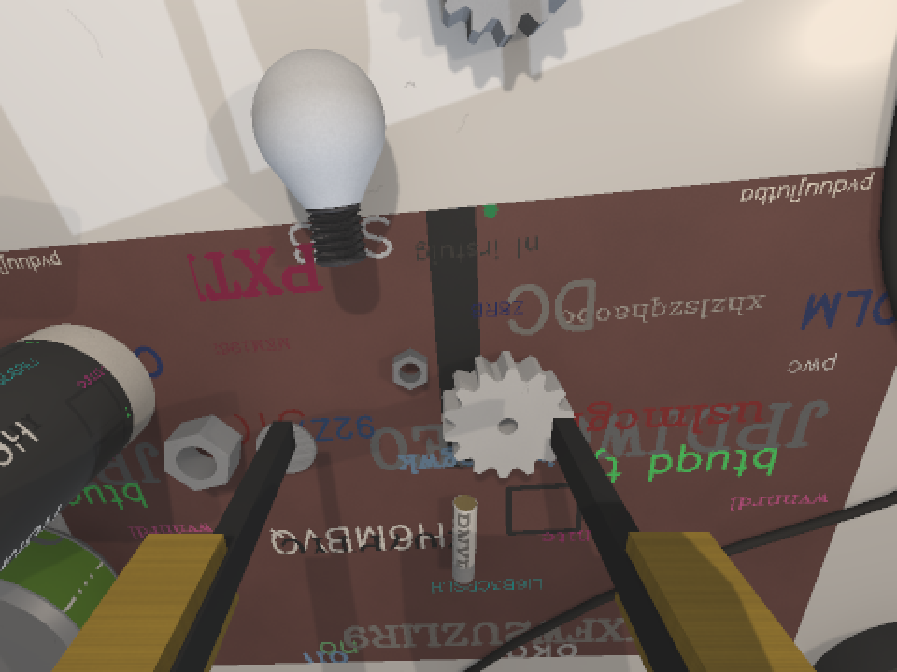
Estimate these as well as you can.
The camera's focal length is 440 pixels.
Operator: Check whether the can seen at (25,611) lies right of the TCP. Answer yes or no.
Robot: No.
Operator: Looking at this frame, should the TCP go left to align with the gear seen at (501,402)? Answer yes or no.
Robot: No.
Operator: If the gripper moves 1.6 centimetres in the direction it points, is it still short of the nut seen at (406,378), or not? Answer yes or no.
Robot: Yes.
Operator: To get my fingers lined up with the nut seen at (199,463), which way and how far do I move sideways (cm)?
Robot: Left: 9.4 centimetres.
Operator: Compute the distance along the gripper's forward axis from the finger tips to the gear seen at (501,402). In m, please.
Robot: 0.020 metres.
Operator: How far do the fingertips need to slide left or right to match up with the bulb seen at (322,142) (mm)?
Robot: Left: 26 millimetres.
